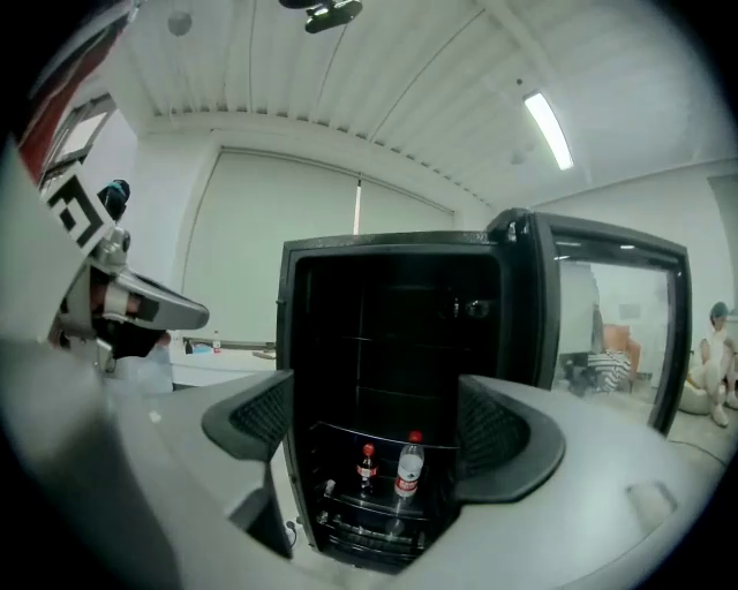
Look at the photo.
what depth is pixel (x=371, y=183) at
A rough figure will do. 207 centimetres, roughly.
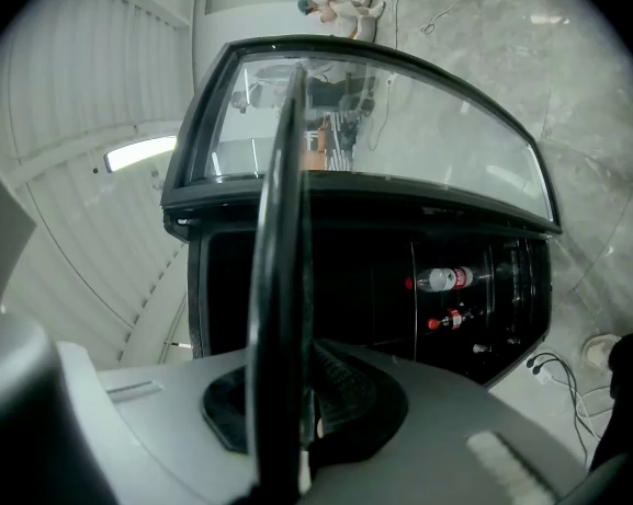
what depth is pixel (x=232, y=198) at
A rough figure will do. 15 centimetres, roughly.
